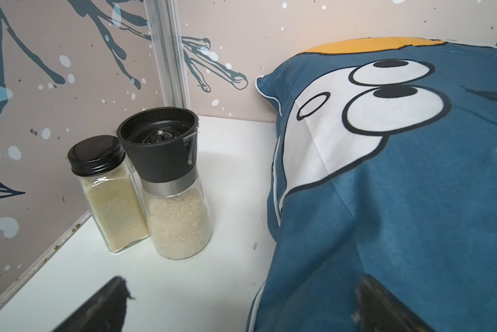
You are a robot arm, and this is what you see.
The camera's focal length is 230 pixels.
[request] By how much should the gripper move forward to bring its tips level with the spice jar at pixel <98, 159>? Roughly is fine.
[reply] 4 inches
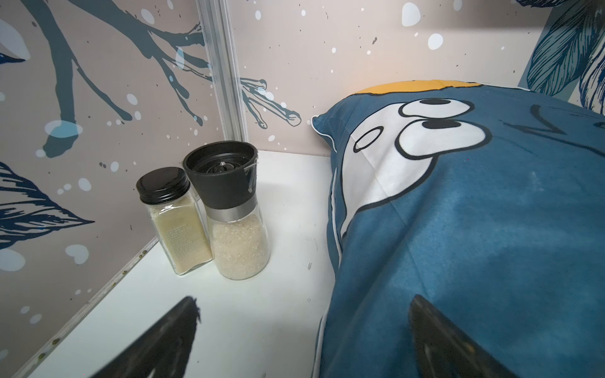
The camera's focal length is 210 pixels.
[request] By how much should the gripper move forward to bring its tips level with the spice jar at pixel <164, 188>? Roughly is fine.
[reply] 4 inches
